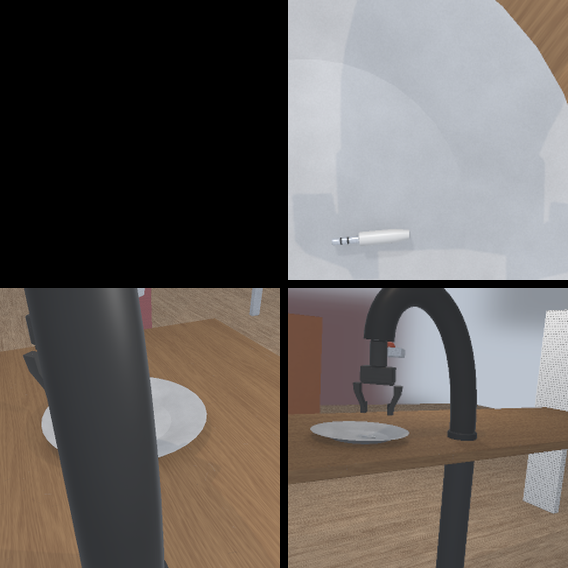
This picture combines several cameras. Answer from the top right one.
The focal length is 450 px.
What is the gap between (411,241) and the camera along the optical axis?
22.4 cm

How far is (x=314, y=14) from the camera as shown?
0.213 m

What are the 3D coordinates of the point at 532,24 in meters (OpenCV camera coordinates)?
(0.051, -0.056, 0.221)

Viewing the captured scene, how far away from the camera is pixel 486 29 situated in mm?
204

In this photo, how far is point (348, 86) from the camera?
0.220 metres

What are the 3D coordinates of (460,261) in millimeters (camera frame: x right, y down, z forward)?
(17, 62, 224)

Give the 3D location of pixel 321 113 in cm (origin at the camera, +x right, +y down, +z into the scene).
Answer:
(-5.2, -1.3, 22.1)

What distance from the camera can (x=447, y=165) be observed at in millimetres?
221

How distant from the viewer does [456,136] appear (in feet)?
0.717

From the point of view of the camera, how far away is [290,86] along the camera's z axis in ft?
0.723

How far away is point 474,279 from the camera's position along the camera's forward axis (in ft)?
0.726

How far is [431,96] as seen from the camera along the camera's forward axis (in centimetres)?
21.7
